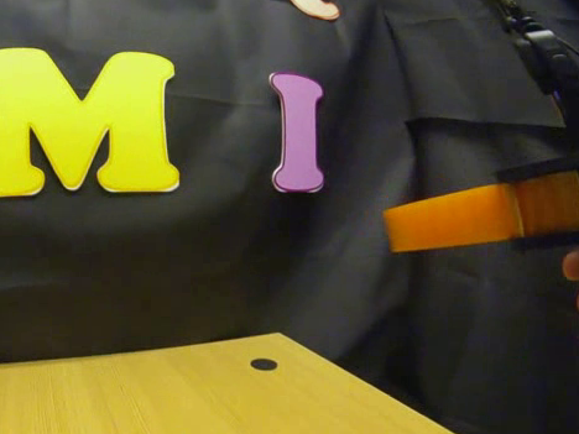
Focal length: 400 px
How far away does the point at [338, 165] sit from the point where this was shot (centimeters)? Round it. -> Roughly 87 centimeters.
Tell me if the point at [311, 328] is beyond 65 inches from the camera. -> no
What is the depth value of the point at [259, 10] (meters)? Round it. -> That's 0.80 meters.
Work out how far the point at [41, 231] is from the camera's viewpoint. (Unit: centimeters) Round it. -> Roughly 51 centimeters from the viewpoint.
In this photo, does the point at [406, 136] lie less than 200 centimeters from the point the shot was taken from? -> yes
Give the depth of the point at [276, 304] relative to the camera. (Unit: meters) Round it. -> 0.80 meters or so.
